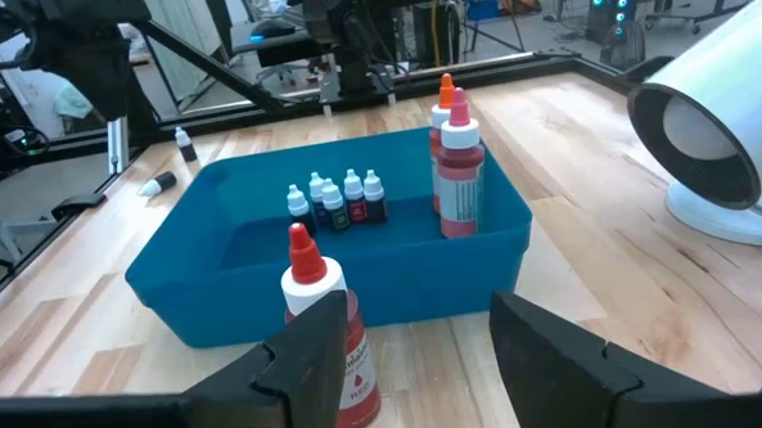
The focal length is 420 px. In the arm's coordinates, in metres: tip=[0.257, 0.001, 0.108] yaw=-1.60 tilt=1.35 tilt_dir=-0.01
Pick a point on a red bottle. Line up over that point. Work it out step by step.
Red bottle: at (360, 383)
Spot straight below the gripper: below the picture
Error right in the picture ~ -0.029 m
Error up in the picture ~ 0.052 m
Picture right, in the arm's axes = (cos(yaw), sin(yaw)) = (cos(-1.60), sin(-1.60)) = (-0.029, -1.000)
Picture up, in the arm's axes = (-sin(yaw), cos(yaw)) = (1.000, -0.029)
Move = error right * picture right + error up * picture up = -0.029 * (-0.029, -1.000) + 0.052 * (1.000, -0.029) = (0.053, 0.027) m
New position = tip + move = (0.257, 0.001) + (0.053, 0.027) = (0.310, 0.028) m
Length of the move = sqrt(0.053**2 + 0.027**2) = 0.059 m
Already lined up (within 0.02 m)? 0.059 >= 0.02, so no
